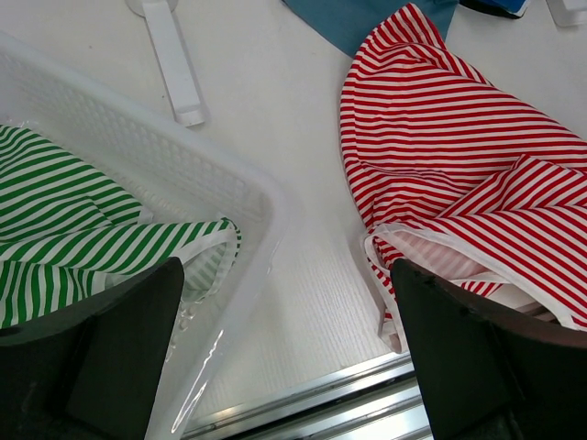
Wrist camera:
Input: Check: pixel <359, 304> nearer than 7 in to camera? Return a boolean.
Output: False
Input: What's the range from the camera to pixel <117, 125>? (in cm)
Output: Approximately 30.8 cm.
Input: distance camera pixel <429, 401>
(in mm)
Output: Approximately 115 mm.
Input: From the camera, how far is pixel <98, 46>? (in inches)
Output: Approximately 16.1 in.
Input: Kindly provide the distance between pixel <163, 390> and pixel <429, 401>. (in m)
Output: Approximately 0.251 m.
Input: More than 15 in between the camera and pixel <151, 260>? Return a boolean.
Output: False
